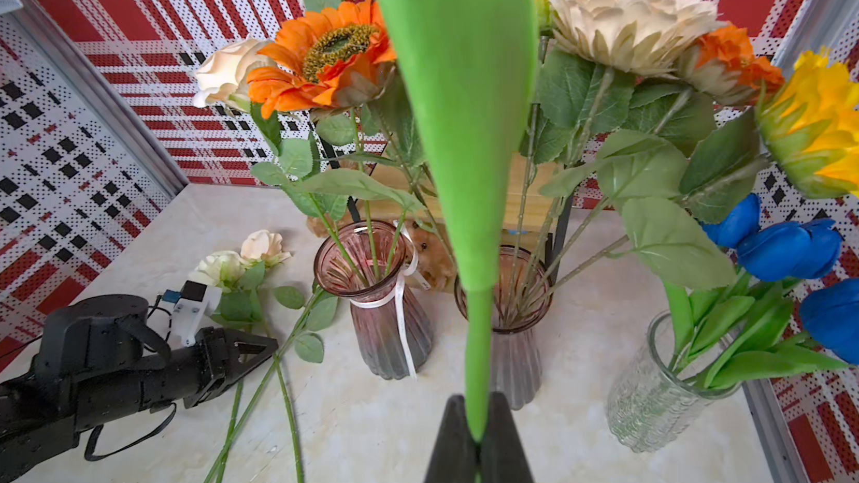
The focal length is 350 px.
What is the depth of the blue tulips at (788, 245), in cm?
22.9
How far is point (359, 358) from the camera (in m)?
0.531
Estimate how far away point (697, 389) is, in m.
0.292
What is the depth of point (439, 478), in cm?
6.5
